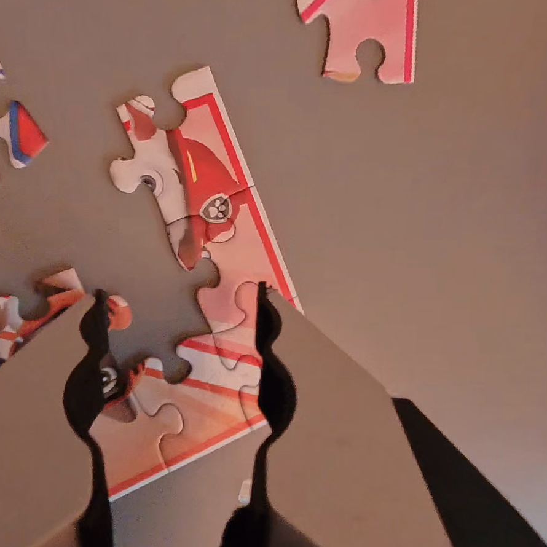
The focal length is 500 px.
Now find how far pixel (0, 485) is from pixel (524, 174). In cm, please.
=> roughly 21 centimeters
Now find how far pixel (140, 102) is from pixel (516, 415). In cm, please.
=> roughly 18 centimeters
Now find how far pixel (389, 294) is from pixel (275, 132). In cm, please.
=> roughly 7 centimeters
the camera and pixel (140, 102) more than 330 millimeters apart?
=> nope
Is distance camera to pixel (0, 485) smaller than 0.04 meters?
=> nope
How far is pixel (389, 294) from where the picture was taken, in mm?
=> roughly 192 millimeters
